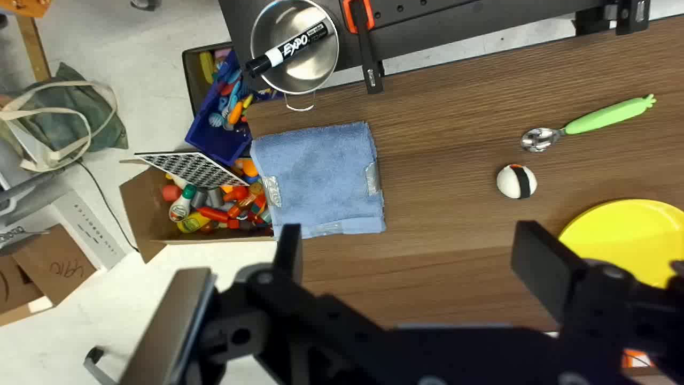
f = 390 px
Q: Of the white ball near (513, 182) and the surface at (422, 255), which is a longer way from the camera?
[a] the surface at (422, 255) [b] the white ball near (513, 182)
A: [a] the surface at (422, 255)
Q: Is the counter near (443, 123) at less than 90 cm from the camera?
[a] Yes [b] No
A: [a] Yes
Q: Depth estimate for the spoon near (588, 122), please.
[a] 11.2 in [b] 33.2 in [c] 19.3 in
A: [c] 19.3 in
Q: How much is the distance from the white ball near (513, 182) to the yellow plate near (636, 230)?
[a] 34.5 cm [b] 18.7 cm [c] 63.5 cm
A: [b] 18.7 cm
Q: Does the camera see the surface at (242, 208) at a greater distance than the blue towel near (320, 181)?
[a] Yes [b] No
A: [a] Yes
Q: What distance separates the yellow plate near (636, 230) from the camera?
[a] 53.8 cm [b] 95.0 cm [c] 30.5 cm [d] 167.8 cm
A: [a] 53.8 cm
